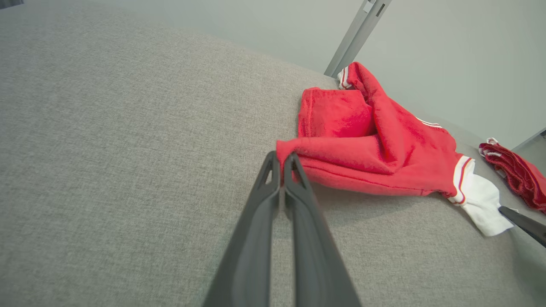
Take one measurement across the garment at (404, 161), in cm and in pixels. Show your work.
Actual size ≈ 24.9 cm
Edge pixels: (301, 102), (468, 198)
Apparent size = √((468 − 301)² + (198 − 102)²) = 193 px
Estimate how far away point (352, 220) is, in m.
0.194
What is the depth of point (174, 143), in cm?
18.2
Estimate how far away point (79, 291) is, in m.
0.109
